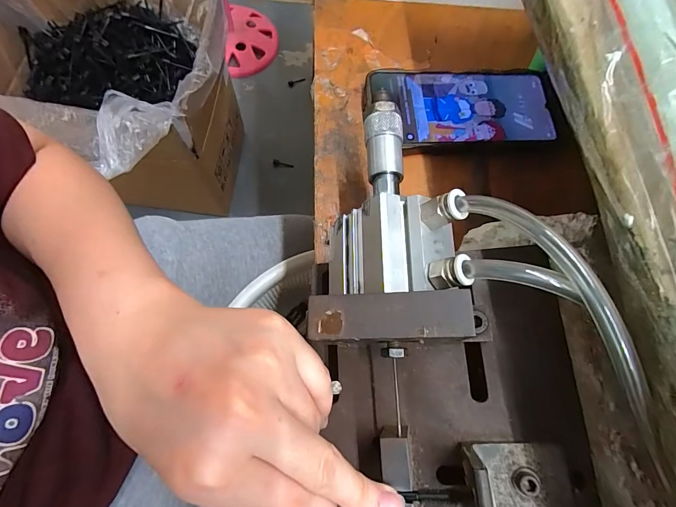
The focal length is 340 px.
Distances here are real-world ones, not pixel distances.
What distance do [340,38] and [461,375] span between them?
30.4 cm

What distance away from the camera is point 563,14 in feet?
0.531

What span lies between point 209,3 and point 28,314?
73.1 centimetres

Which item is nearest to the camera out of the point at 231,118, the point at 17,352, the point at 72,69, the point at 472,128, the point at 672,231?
the point at 672,231

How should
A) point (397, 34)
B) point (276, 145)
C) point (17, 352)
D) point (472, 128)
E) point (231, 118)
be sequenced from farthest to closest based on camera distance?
1. point (276, 145)
2. point (231, 118)
3. point (397, 34)
4. point (472, 128)
5. point (17, 352)

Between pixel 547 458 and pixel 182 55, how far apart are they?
89.6 centimetres

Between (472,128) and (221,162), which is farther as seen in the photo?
(221,162)

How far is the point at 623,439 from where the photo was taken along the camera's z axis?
184mm

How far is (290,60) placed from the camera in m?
1.183

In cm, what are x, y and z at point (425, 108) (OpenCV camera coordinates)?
(7.5, -12.4, 29.3)

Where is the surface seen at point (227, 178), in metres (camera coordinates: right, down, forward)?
(-0.302, -0.206, 0.942)

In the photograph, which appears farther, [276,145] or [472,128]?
[276,145]

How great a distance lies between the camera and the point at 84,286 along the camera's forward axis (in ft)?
0.540

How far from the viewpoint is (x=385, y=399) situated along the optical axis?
0.201 meters

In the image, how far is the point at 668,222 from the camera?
126 millimetres

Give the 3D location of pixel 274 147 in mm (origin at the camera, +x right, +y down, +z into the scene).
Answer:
(-202, -334, 1088)

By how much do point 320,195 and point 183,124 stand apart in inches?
18.55

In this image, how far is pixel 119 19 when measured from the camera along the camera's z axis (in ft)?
2.319

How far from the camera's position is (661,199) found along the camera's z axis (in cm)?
12.9

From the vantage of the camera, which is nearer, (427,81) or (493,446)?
(493,446)

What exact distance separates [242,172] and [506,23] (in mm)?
869

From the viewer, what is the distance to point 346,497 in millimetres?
144

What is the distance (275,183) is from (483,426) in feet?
3.248
